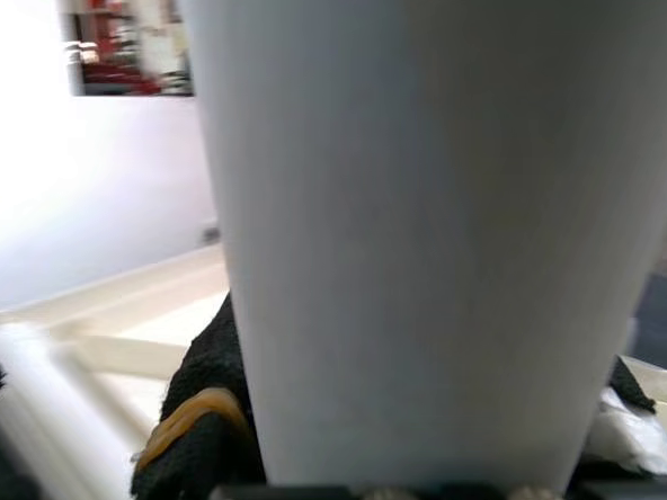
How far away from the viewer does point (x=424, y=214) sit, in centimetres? 4.7 centimetres from the camera.
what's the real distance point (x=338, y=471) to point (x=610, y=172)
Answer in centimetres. roughly 5.2 centimetres
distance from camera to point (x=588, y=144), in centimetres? 4.4 centimetres or so.
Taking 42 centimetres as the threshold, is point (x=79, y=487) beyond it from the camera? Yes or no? no
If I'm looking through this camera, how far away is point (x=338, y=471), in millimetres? The camera is 66 millimetres from point (x=338, y=471).
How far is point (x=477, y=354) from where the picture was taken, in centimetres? I'd say 5.4 centimetres.
